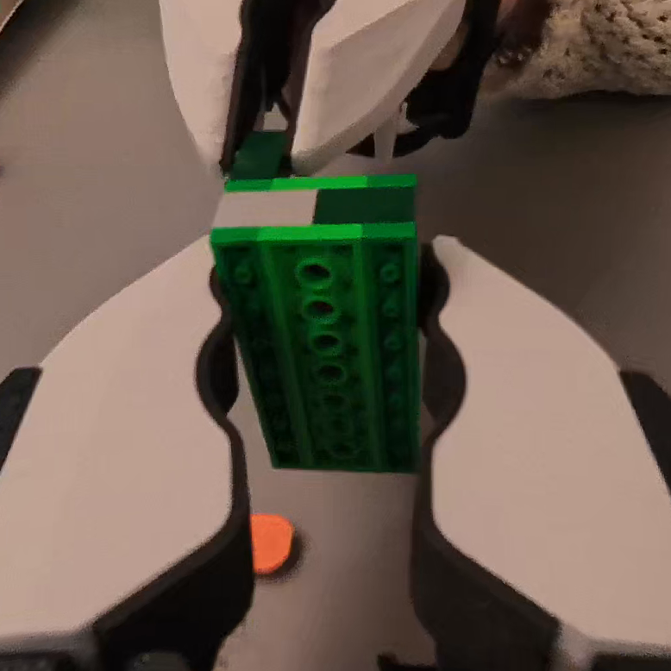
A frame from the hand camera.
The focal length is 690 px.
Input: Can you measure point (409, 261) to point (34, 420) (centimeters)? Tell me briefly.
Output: Straight-line distance, point (409, 261) to point (34, 420): 5.6 centimeters.
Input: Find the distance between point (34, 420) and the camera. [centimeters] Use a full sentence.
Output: Point (34, 420) sits 8.5 centimeters from the camera.
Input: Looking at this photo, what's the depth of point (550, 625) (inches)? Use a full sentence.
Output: The depth of point (550, 625) is 2.6 inches.
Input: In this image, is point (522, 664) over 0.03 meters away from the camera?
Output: Yes.
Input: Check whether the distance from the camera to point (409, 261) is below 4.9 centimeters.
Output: No.
